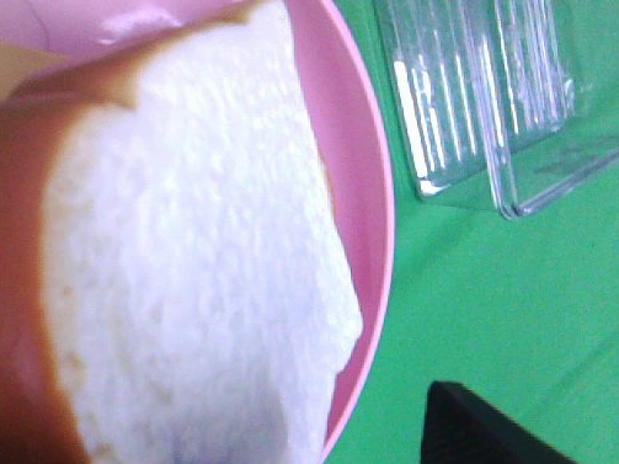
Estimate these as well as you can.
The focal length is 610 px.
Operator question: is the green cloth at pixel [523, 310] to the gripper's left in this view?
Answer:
no
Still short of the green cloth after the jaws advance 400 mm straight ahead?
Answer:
no
